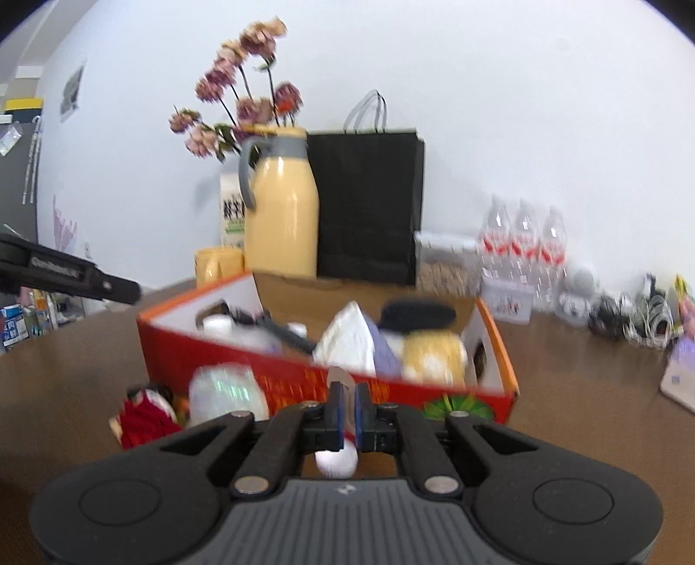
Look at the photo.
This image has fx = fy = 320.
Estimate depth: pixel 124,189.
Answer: 41 inches
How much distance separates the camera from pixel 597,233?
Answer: 21 inches
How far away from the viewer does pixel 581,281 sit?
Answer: 20 inches
